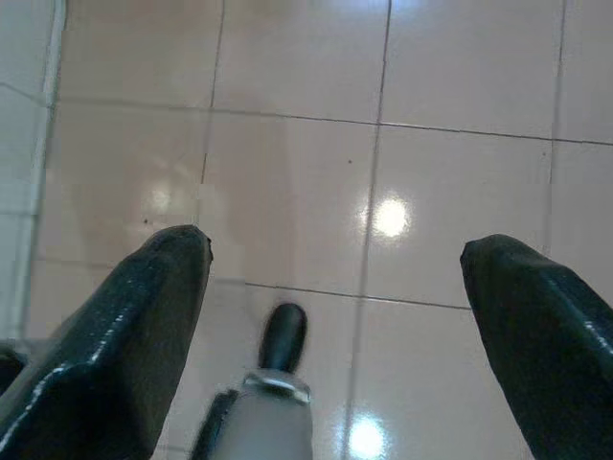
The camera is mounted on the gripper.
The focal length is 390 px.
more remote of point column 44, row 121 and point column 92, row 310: Point column 44, row 121.
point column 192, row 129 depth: 68.3 cm.
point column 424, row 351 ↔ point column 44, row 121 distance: 77.3 cm.
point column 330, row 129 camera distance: 66.8 cm.
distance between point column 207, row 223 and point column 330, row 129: 26.7 cm.
